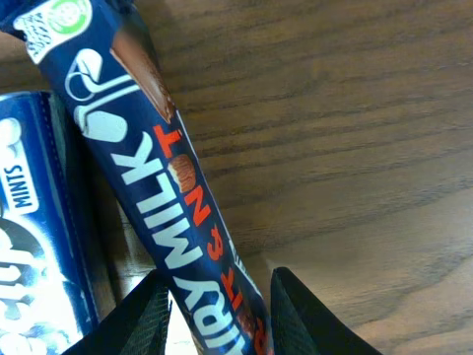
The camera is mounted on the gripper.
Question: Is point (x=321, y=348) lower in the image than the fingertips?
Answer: yes

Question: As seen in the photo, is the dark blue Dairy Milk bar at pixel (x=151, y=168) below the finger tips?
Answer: no

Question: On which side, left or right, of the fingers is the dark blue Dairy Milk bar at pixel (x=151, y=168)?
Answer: left

